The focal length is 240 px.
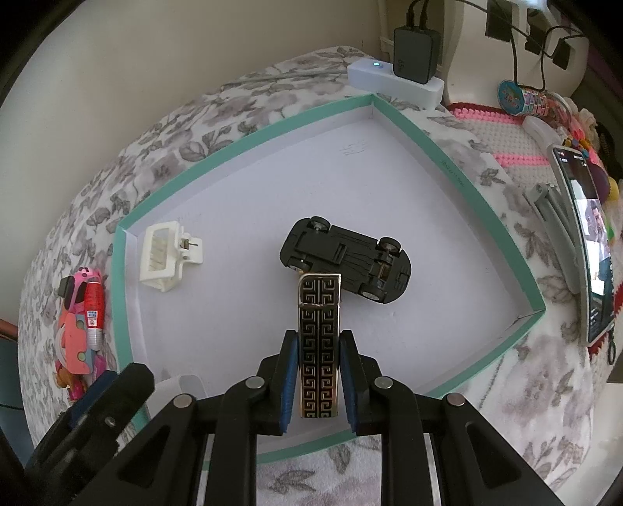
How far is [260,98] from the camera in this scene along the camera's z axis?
0.814ft

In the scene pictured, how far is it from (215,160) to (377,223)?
0.149 meters

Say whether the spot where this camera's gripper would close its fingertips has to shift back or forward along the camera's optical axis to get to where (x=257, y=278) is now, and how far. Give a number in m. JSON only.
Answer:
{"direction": "forward", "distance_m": 0.033}

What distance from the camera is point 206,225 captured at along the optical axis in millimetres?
186

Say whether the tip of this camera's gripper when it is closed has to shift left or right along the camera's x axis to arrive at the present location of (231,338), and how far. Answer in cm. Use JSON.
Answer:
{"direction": "left", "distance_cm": 5.8}

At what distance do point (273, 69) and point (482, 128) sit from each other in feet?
1.074

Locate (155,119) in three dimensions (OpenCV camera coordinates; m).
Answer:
(-0.318, -0.307, 0.319)

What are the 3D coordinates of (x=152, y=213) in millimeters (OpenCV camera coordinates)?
(-163, -61, 193)

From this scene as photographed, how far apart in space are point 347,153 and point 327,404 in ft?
0.611

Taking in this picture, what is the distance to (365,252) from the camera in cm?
12.8

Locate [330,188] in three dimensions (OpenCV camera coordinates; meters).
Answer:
(0.011, -0.065, 0.176)

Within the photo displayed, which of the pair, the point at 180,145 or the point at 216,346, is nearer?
the point at 216,346

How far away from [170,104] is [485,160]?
1.678 ft

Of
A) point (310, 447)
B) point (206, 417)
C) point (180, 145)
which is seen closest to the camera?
point (206, 417)

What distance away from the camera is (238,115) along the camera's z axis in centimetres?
24.3

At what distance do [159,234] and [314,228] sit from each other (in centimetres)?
12.7

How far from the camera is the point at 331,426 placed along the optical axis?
123mm

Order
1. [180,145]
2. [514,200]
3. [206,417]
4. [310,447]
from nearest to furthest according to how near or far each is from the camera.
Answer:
1. [206,417]
2. [310,447]
3. [514,200]
4. [180,145]

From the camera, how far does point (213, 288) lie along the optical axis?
0.166 m

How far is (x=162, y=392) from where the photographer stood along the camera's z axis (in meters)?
0.118

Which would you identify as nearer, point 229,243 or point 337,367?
point 337,367

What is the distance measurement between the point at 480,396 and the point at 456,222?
12.1 centimetres

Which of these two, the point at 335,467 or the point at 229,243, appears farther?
the point at 229,243

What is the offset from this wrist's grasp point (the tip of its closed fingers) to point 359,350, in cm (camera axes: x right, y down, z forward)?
(2.5, 0.9, 0.6)

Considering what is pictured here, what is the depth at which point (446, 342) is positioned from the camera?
12.7cm

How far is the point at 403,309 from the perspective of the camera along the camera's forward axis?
0.456ft

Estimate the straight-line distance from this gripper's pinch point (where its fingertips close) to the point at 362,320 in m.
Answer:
0.031
